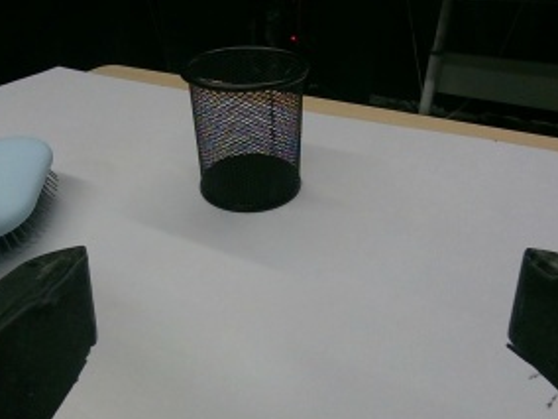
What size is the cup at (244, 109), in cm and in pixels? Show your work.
True size ≈ 12.5 cm
Edges: (244, 48), (244, 211)
Apparent size = 211 − 48 = 163 px
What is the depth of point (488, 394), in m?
0.201
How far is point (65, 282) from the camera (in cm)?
7.6
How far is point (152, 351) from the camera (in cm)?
22.5
